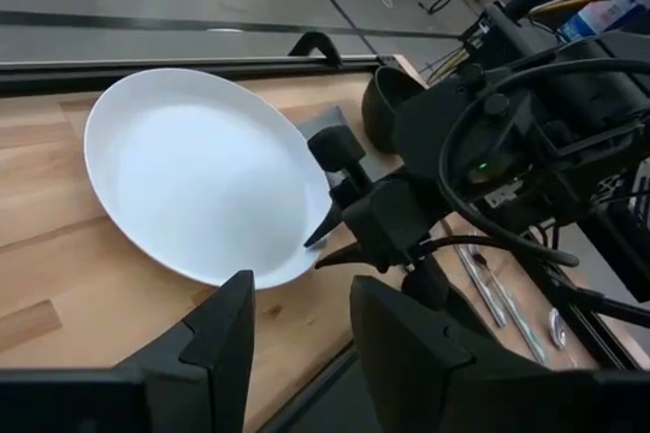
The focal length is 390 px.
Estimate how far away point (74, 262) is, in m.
0.302
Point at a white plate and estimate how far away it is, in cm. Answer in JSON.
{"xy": [205, 168], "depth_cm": 41.4}
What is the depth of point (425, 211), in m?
0.312
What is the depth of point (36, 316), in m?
0.271
